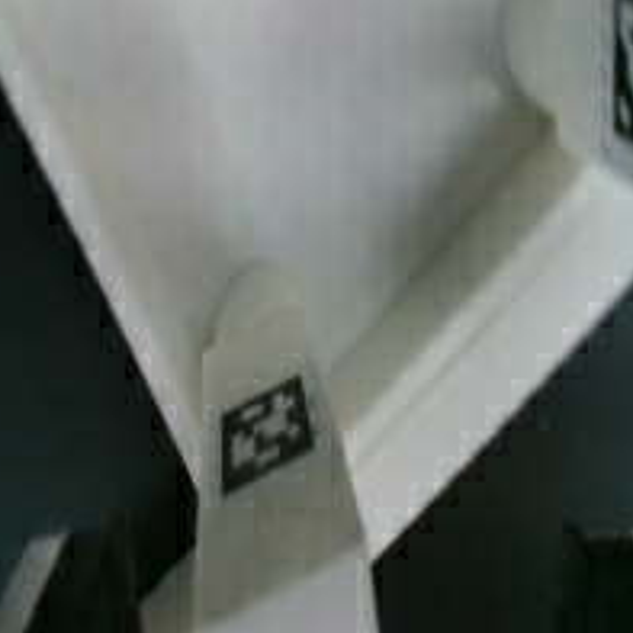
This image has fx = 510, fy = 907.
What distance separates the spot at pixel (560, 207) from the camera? That's 15.6 cm.
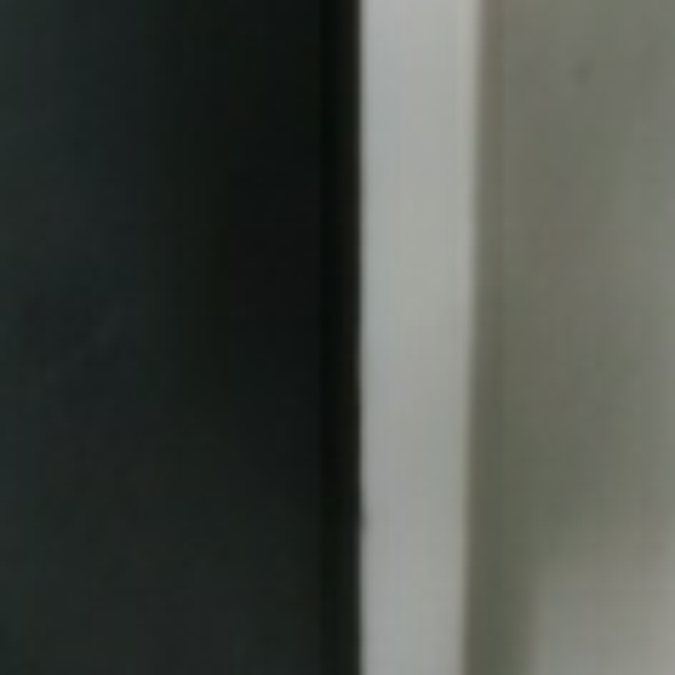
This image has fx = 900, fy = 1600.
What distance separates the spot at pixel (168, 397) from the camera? That's 9.9 cm.
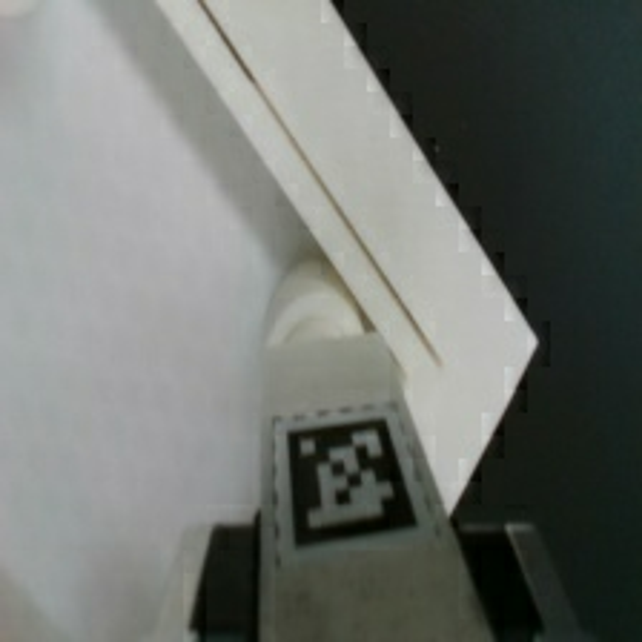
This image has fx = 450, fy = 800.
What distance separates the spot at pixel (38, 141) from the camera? That's 13.5 cm.
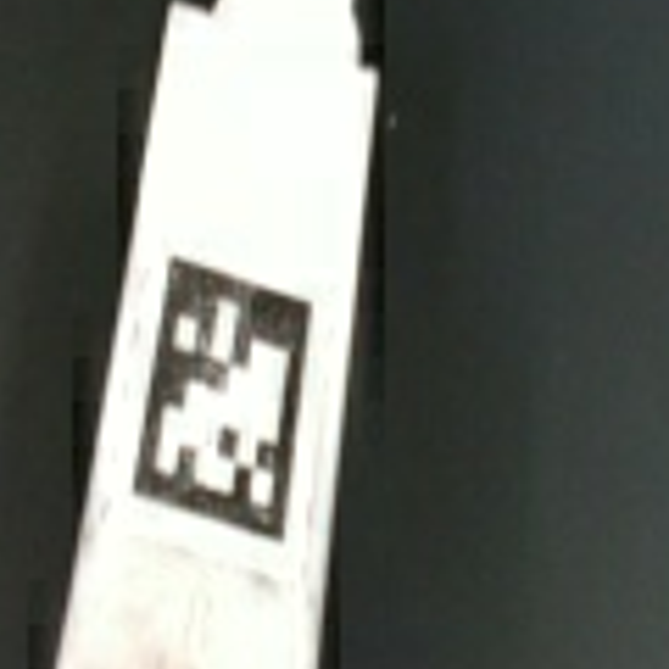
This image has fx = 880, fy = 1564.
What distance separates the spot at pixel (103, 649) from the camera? That's 10.5 cm.
